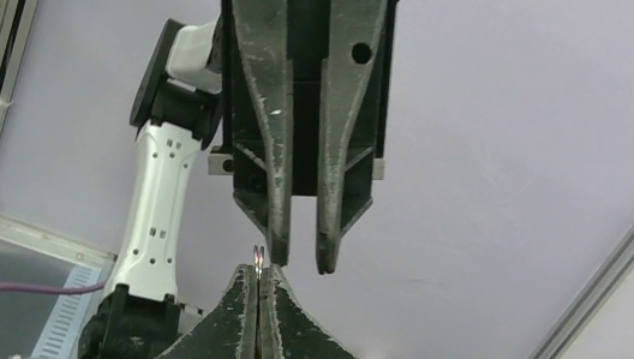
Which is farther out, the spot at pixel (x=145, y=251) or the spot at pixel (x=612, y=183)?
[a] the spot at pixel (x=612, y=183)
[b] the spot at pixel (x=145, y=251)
[a]
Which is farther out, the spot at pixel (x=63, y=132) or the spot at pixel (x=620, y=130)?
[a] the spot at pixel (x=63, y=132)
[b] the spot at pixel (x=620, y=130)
[b]
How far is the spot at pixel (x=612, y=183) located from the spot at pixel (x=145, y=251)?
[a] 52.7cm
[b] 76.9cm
[b]
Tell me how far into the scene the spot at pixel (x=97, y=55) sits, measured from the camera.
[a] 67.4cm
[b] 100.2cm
[a]
